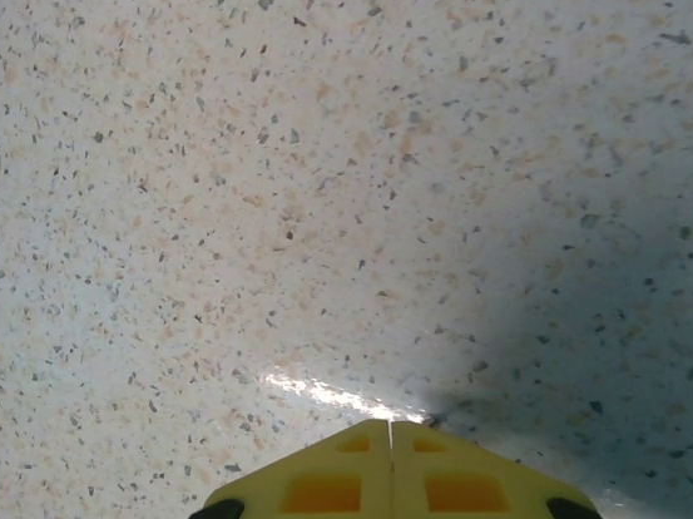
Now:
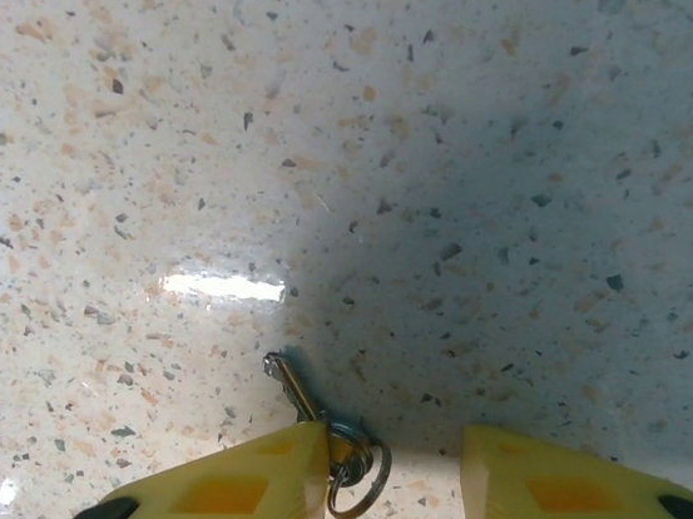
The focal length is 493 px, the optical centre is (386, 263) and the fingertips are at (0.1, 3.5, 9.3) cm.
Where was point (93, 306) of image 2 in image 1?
[239, 369]
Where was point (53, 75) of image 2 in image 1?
[255, 225]
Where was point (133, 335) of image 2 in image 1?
[259, 394]
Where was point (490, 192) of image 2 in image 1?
[508, 329]
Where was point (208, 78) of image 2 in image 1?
[343, 237]
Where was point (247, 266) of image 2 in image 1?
[344, 357]
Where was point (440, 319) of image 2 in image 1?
[469, 415]
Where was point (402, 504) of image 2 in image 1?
out of view
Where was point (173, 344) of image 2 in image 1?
[284, 405]
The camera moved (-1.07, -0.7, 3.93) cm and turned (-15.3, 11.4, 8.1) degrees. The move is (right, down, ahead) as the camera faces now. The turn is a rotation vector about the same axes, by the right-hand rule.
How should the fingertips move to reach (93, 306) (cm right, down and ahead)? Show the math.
Same point in image 1: (239, 369)
Lens distortion: small
Without the rotation = (239, 369) rotated by (15.3, -11.4, -8.1) degrees = (138, 267)
Disparity in x = 138 - 93 = 45 px
Pixels from centre = 138 - 386 = -248 px
Depth = (focal length * move right - pixels from centre * move ahead) / disparity = (493 * (-1.07) - (-248) * 3.93) / 45 = (-527.51 - (-974.64)) / 45 = 447.13 / 45 = 9.9 cm
Right of the camera = (x - centre x) * depth / focal length = (93 - 386) * 9.9 / 493 = -5.9 cm
Down from the camera = (y - centre y) * depth / focal length = (306 - 263) * 9.9 / 493 = 0.9 cm
Offset = (right, down, depth) - fingertips = (-5.9, 0.9, 9.9) - (0.1, 3.5, 9.3) = (-6.0, -2.6, 0.6) cm
Between the fingers? no
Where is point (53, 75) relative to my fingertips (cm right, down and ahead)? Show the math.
Same point in image 1: (255, 225)
Lens distortion: too large to triangulate
Depth by eye ≈ 7.8 cm
Right of the camera = (x - centre x) * depth / focal length = (53 - 386) * 7.8 / 493 = -5.3 cm
Down from the camera = (y - centre y) * depth / focal length = (75 - 263) * 7.8 / 493 = -3.0 cm
Offset = (right, down, depth) - fingertips = (-5.3, -3.0, 7.8) - (0.1, 3.5, 9.3) = (-5.4, -6.5, -1.5) cm
Between the fingers? no
